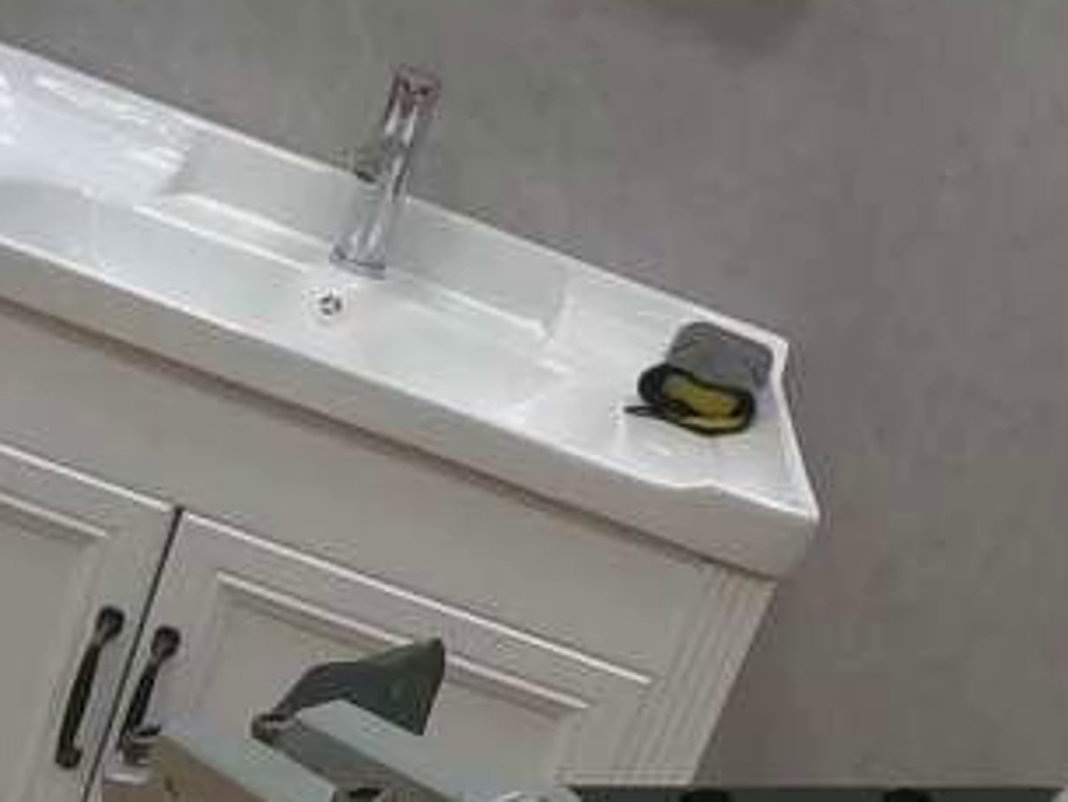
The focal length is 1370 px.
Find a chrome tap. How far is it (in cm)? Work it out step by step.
Position in the image: (383, 159)
Edge pixels: (350, 267), (409, 73)
Span in pixels = sqrt((409 - 350)^2 + (267 - 73)^2) = 203 px
Actual span: about 18.2 cm
Distance from the camera = focal length * actual span / span in pixels = 1370 * 18.2 / 203 = 122.8 cm
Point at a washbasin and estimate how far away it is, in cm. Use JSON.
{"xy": [15, 176], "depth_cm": 112.2}
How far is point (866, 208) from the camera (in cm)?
127.9
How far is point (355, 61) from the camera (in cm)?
125.2
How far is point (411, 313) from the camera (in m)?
1.193
